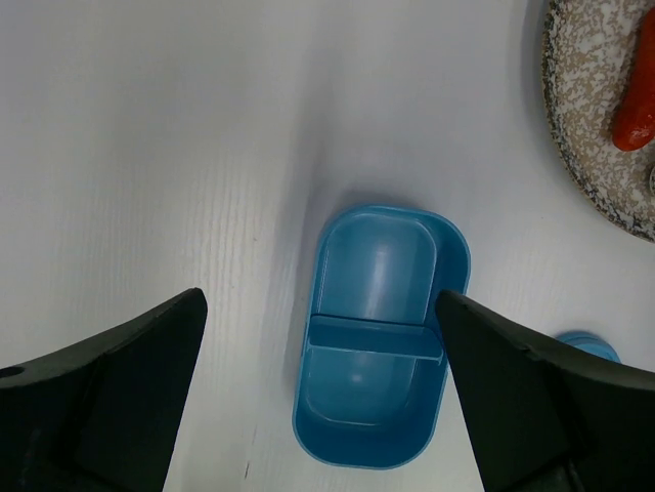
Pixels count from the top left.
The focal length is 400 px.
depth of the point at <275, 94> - 10.7 in
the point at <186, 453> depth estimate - 12.7 in
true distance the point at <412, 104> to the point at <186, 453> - 12.7 in
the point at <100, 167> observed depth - 10.8 in
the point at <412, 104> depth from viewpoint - 10.9 in
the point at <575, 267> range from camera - 12.1 in
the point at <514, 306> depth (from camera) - 12.3 in
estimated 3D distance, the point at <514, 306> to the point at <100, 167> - 12.7 in
